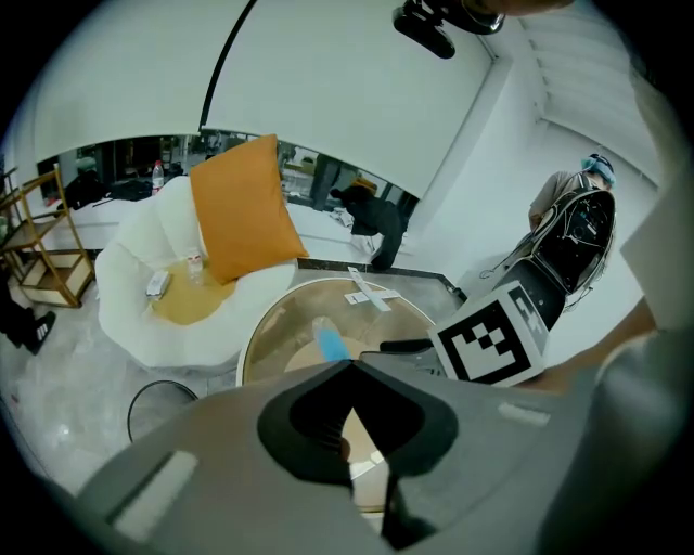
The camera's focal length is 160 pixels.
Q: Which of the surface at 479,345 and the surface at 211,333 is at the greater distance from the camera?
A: My answer is the surface at 211,333.
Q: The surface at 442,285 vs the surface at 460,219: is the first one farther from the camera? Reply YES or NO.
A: YES
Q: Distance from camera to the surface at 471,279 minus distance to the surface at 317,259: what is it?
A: The gap is 0.76 metres.
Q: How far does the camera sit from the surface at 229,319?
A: Approximately 0.51 metres.
